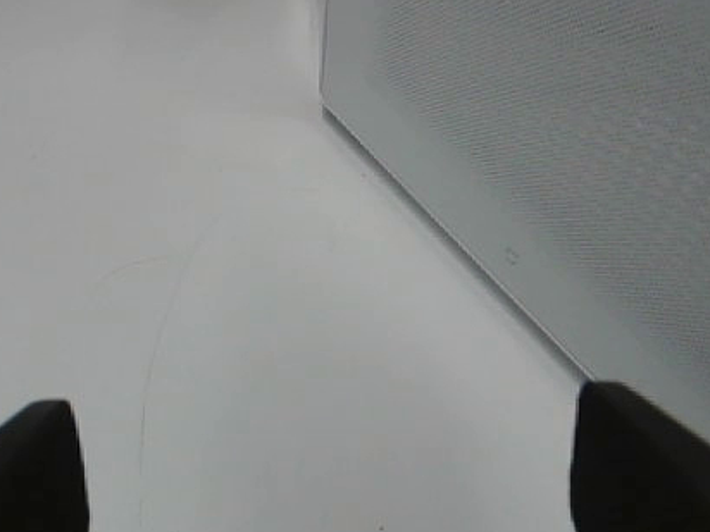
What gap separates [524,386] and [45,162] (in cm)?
30.1

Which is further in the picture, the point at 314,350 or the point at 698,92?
the point at 314,350

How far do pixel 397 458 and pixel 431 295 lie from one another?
0.328ft

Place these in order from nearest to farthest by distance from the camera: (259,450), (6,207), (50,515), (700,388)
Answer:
(50,515) → (700,388) → (259,450) → (6,207)

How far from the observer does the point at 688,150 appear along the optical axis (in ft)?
1.03

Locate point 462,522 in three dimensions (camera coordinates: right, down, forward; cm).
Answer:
(4.7, 11.2, 37.6)

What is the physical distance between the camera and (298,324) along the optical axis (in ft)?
1.44

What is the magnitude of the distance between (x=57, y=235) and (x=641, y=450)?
0.41 metres

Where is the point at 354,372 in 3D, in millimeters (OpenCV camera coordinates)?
(0, 53, 421)

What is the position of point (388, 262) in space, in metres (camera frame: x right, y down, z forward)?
(0.019, -0.002, 0.469)

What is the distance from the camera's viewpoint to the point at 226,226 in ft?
1.56

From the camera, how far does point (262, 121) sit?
0.54 meters

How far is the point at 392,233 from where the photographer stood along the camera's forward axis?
0.48 m

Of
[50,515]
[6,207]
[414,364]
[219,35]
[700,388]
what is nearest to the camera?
[50,515]

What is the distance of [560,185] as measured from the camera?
0.38 m

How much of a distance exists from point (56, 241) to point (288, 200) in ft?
0.43

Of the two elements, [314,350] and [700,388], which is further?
[314,350]

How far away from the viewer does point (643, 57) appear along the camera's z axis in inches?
12.37

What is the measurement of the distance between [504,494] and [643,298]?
0.11 meters

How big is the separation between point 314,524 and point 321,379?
7.3 cm

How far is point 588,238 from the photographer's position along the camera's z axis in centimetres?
37.7

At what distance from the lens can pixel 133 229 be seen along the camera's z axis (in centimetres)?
46.9

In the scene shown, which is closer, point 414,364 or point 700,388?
point 700,388
